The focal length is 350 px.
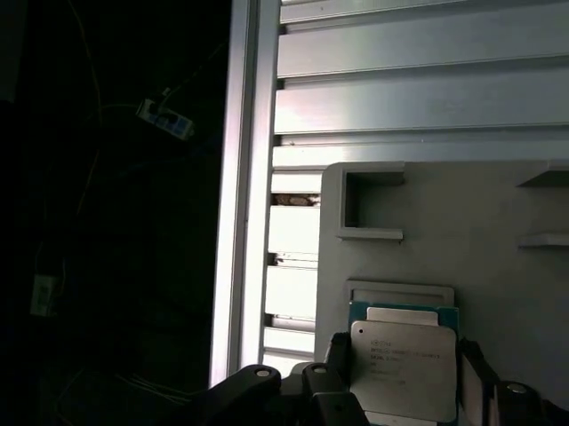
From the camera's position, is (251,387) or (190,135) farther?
(190,135)

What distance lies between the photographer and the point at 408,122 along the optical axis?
0.211m

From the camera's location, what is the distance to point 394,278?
7.90 inches

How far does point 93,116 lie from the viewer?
1216 millimetres

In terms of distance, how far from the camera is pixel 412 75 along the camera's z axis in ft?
0.697

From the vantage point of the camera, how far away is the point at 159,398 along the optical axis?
3.501 feet

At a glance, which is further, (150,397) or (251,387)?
(150,397)

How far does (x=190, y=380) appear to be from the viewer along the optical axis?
3.411 ft

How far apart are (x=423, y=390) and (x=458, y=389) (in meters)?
0.014

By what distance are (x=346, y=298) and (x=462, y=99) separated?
0.441 feet

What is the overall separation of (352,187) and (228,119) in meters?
0.103

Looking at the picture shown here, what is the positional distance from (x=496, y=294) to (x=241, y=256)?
151 millimetres

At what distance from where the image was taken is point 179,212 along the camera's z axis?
1086 millimetres

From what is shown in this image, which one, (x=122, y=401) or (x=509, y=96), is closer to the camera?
(x=509, y=96)

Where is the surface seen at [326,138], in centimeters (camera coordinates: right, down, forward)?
(2.8, -5.2, 22.7)

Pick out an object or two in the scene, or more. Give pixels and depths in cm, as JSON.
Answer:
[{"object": "cpu", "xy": [405, 374], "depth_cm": 14.1}]

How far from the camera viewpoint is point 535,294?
0.179 metres

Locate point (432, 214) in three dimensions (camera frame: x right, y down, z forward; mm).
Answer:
(84, -3, 197)
